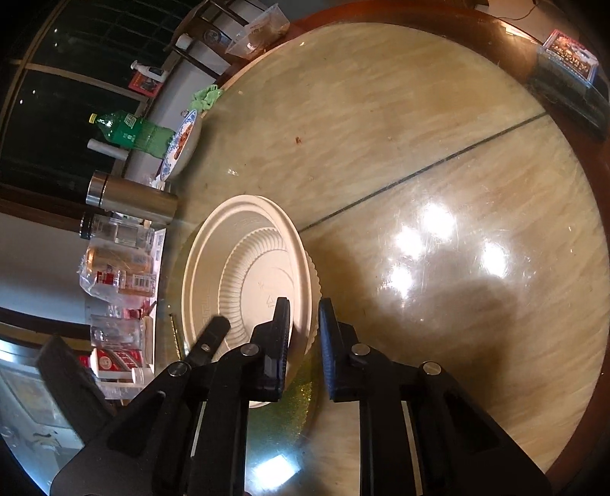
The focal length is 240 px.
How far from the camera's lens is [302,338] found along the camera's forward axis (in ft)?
0.349

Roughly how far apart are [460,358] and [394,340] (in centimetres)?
5.0

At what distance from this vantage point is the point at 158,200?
372 millimetres

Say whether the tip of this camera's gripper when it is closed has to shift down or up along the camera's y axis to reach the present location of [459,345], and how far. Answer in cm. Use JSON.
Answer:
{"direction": "down", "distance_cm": 2.5}

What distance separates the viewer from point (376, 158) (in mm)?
179

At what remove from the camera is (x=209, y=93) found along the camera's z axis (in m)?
0.459

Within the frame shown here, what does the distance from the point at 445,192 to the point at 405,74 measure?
0.135m

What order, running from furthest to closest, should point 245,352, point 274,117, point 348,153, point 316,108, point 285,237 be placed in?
point 274,117 > point 316,108 > point 348,153 > point 285,237 > point 245,352

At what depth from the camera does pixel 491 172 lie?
0.117 meters

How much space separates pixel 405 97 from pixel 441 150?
0.225 feet

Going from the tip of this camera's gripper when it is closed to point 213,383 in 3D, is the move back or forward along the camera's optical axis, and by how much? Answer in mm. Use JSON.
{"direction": "back", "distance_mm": 68}

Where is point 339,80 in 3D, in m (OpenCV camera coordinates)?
(0.043, -0.196, 0.220)

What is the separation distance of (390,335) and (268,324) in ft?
0.311

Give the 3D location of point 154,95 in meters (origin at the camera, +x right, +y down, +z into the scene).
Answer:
(-0.874, -0.909, 0.958)

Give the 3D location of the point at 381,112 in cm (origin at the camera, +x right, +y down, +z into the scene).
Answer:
(7.3, -12.5, 18.0)

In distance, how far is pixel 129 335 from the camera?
0.403 meters

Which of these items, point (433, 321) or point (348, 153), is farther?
point (348, 153)

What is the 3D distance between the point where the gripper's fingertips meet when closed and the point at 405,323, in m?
0.072

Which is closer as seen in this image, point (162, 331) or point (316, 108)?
point (316, 108)

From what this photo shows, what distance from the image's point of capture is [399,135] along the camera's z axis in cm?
16.7

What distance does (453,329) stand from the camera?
0.398ft

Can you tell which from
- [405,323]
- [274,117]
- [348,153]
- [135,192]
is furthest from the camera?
[135,192]

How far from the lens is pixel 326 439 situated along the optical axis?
15.7 centimetres

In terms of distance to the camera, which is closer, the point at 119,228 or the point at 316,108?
the point at 316,108

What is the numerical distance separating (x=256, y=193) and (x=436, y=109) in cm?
21.4

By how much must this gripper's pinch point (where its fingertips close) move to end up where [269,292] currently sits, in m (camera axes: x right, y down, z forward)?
(-0.026, -0.004, 0.046)

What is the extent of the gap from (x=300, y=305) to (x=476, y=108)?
0.197m
